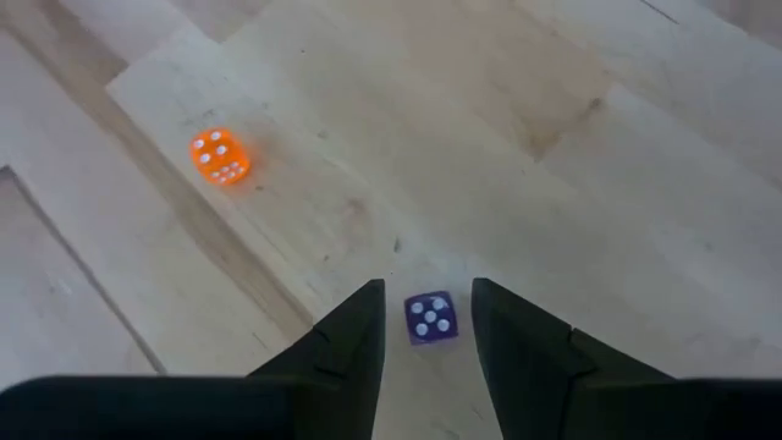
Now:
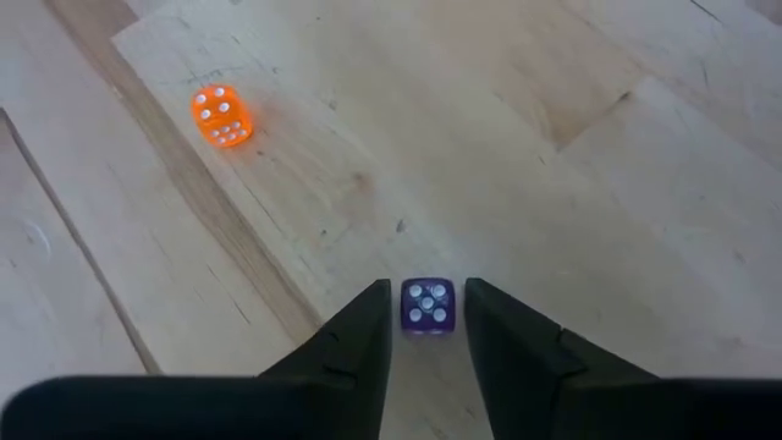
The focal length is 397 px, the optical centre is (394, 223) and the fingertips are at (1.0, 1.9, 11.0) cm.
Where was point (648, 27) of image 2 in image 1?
[612, 35]
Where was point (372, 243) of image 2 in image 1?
[372, 265]
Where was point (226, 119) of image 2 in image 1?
[225, 160]
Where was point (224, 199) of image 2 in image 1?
[231, 236]
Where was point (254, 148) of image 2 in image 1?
[253, 183]
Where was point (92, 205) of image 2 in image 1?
[108, 254]
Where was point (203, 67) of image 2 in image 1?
[196, 108]
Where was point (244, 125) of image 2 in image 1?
[242, 163]
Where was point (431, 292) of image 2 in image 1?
[432, 306]
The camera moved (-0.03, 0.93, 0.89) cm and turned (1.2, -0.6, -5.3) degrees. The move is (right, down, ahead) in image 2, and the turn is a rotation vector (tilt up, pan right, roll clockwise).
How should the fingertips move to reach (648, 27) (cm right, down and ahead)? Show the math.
Same point in image 1: (612, 35)
Lens distortion: small
Without the rotation = (612, 35) rotated by (-1.2, 0.6, 5.3) degrees = (631, 65)
Parallax in y = 65 - 27 = 38 px
Pixels from centre = 65 - 223 = -158 px
Depth = (focal length · move down - pixels from centre · move ahead) / parallax = (397 · 0.93 - (-158) · 0.89) / 38 = (369.21 - (-140.62)) / 38 = 509.83 / 38 = 13.4 cm
Right of the camera ≈ 8.7 cm
Down from the camera ≈ -6.7 cm
Offset = (right, down, depth) - fingertips = (8.7, -6.7, 13.4) - (1.0, 1.9, 11.0) = (7.7, -8.6, 2.4) cm
Between the fingers? no
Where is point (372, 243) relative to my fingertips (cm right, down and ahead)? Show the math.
Same point in image 1: (372, 265)
Lens distortion: small
Without the rotation = (372, 265) rotated by (-1.2, 0.6, 5.3) degrees = (372, 271)
Parallax in y = 271 - 243 = 28 px
Pixels from centre = 271 - 223 = 48 px
Depth = (focal length · move down - pixels from centre · move ahead) / parallax = (397 · 0.93 - 48 · 0.89) / 28 = (369.21 - 42.72) / 28 = 326.49 / 28 = 11.7 cm
Right of the camera = (x - centre x) · depth / focal length = (372 - 394) · 11.7 / 397 = -0.6 cm
Down from the camera = (y - centre y) · depth / focal length = (243 - 223) · 11.7 / 397 = 0.6 cm
Offset = (right, down, depth) - fingertips = (-0.6, 0.6, 11.7) - (1.0, 1.9, 11.0) = (-1.6, -1.3, 0.7) cm
Between the fingers? maybe
